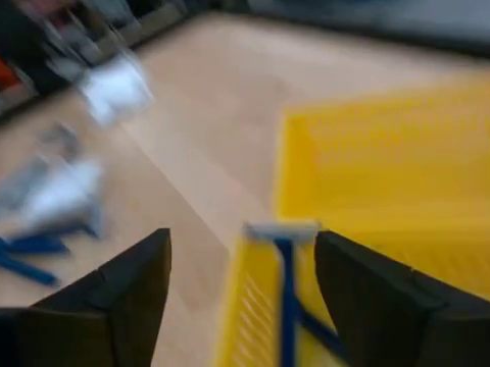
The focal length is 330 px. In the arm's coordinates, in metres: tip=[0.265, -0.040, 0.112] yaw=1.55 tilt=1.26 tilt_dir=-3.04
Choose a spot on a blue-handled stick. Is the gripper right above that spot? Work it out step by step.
Blue-handled stick: pixel (287, 296)
Spot straight below the gripper: (294, 353)
Gap right in the image ≈ 0.003 m
Gap up in the image ≈ 0.025 m
Image right, in the arm's axes = (cos(yaw), sin(yaw)) = (cos(1.55), sin(1.55)) = (0.021, 1.000)
Image up, in the arm's axes = (-sin(yaw), cos(yaw)) = (-1.000, 0.021)
Move = gap right × image right + gap up × image up = 0.003 × (0.021, 1.000) + 0.025 × (-1.000, 0.021) = (-0.025, 0.004) m
Goal = tip + move = (0.265, -0.040) + (-0.025, 0.004) = (0.240, -0.036) m
Length of the move = √((-0.025)² + 0.004²) = 0.025 m
Lined up (within 0.02 m)? 0.025 ≥ 0.02, so no
